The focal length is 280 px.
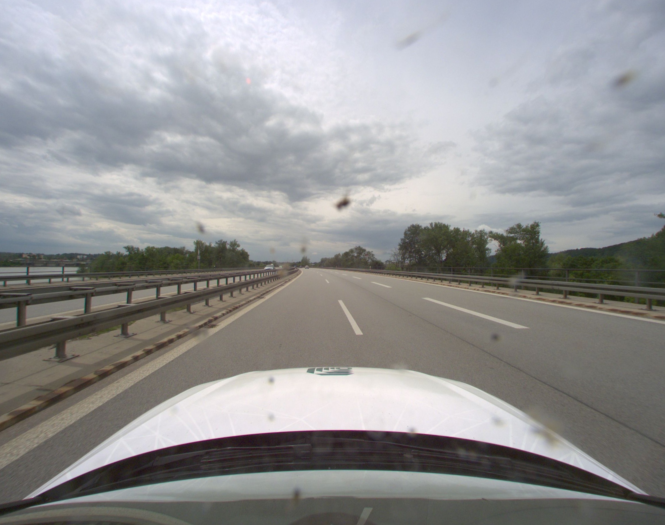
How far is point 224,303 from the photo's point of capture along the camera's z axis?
1031 cm

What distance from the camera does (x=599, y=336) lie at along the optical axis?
221 inches

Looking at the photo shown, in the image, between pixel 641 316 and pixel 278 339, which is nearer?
pixel 278 339

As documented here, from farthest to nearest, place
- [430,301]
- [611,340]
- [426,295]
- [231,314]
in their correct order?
[426,295] → [430,301] → [231,314] → [611,340]

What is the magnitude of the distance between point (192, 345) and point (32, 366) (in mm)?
2132

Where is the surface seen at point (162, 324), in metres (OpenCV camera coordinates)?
(-4.01, 1.44, 6.40)

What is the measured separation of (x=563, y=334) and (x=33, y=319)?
10.9m

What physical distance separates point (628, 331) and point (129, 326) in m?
10.5

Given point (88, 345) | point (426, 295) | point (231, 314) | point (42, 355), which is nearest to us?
point (42, 355)

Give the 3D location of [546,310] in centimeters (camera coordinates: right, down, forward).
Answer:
(653, 145, 862)

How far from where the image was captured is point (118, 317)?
4.79 metres

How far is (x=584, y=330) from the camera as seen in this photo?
6.10 meters

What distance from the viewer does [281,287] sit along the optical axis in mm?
19982

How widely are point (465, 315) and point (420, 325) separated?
2.11 metres

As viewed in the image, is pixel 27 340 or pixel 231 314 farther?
pixel 231 314

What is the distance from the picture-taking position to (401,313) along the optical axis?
28.4 ft

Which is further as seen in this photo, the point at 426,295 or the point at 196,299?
the point at 426,295

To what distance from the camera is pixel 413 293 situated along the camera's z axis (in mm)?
14499

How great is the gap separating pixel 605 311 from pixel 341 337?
8.15 m

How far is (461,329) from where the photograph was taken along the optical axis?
6.44 metres

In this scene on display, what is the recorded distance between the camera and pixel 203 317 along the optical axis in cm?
770

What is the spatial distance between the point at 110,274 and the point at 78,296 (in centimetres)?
2227

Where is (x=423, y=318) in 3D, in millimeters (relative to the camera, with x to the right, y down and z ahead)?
(2509, 1524, 7706)
